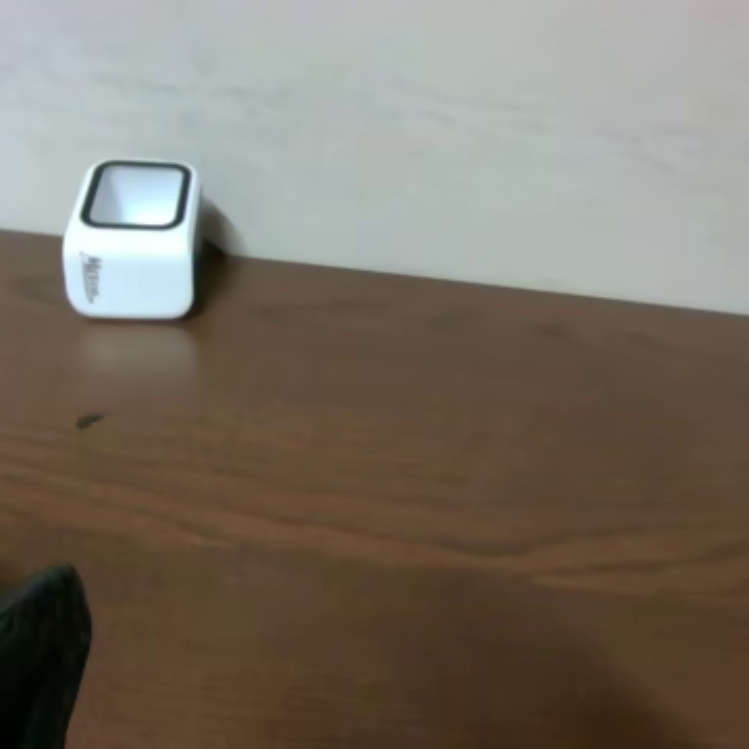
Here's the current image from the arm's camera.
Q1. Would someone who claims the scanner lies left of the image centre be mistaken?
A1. No.

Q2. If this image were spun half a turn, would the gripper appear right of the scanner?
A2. No.

